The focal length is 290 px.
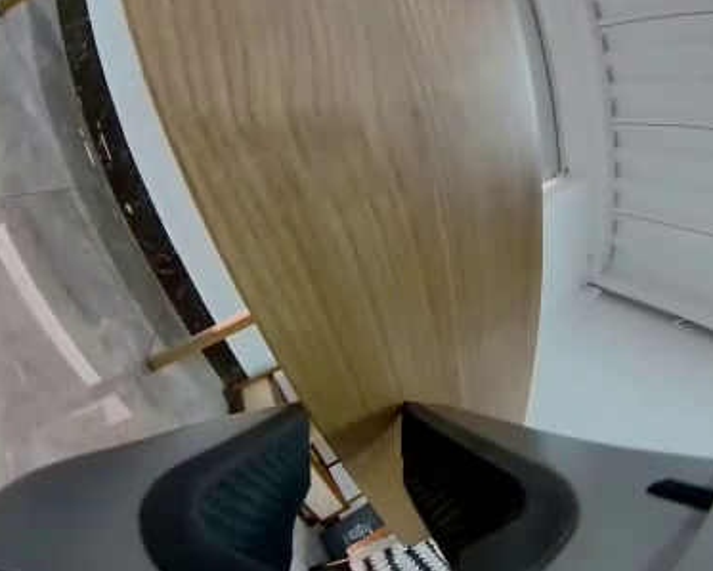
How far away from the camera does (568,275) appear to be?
89.73 inches

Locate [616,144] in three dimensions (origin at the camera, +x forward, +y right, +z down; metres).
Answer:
(1.828, 2.264, -1.185)

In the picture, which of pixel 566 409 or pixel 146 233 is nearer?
pixel 146 233

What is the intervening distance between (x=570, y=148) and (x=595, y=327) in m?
1.601

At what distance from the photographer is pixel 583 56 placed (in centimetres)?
146.5

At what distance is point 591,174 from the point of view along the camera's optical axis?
1.946 metres

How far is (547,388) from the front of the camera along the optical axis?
1895mm

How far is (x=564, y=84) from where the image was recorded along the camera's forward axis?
168.5 centimetres

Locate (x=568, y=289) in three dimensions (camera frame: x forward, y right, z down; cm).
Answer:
(237.2, 198.5, 6.6)

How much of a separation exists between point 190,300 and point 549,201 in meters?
2.252

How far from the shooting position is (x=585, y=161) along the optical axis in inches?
75.55

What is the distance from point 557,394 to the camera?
184.2cm

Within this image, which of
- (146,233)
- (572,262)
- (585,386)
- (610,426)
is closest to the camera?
(146,233)

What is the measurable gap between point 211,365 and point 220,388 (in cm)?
9.3

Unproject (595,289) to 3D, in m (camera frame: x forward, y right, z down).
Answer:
(2.513, 2.470, 0.082)

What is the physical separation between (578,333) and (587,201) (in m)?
1.172

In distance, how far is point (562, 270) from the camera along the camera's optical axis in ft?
7.178

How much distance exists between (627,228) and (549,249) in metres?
1.094

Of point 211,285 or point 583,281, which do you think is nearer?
point 211,285

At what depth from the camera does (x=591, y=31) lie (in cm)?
134.1

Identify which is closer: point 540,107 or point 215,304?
point 215,304

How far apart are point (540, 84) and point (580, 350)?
7.100ft

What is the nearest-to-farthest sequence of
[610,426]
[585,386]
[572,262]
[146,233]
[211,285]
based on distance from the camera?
1. [146,233]
2. [211,285]
3. [610,426]
4. [585,386]
5. [572,262]
